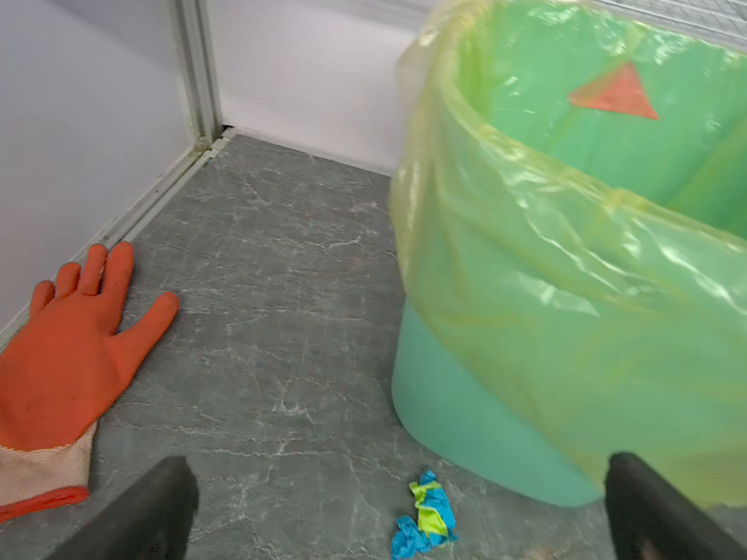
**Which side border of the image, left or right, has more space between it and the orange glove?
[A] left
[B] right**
B

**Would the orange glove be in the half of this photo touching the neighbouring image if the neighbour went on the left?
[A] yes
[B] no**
A

